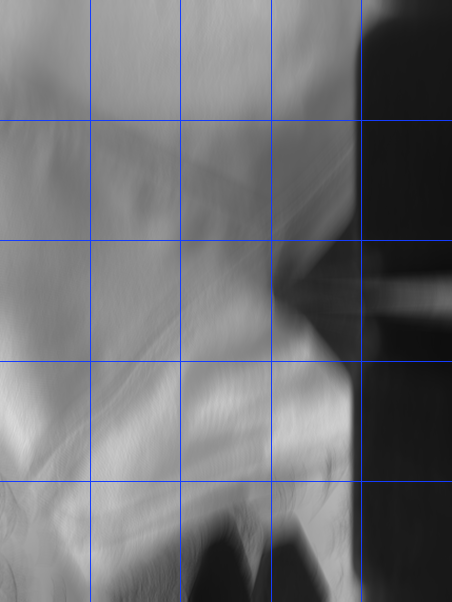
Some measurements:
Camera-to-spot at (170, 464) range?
Roughly 5.7 inches.
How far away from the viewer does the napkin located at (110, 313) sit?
Roughly 5.2 inches.
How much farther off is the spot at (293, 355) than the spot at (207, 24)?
Roughly 1.5 inches.
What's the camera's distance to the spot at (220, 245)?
Roughly 5.4 inches.
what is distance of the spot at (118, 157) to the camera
Roughly 4.7 inches.
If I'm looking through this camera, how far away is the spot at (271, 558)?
Roughly 5.1 inches.
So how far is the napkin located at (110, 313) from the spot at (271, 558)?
Roughly 3.6 inches.
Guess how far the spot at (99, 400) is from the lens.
Roughly 5.3 inches.
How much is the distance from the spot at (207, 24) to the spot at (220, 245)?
Roughly 2.5 inches.
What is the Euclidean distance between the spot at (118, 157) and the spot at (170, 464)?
Roughly 4.1 inches.
